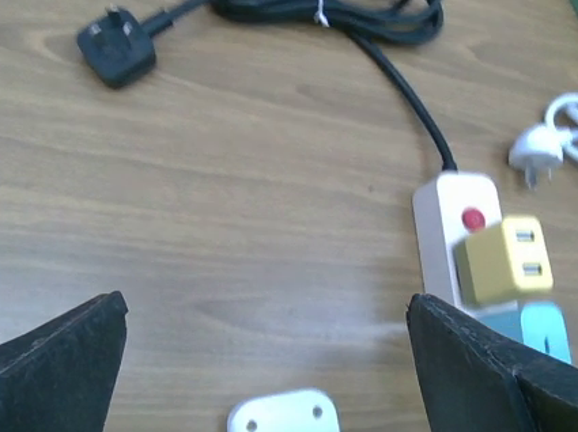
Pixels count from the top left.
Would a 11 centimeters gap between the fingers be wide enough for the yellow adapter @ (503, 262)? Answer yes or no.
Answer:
Yes
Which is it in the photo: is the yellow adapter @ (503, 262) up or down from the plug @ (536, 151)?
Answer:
Down
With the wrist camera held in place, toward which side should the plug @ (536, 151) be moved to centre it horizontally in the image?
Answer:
Left
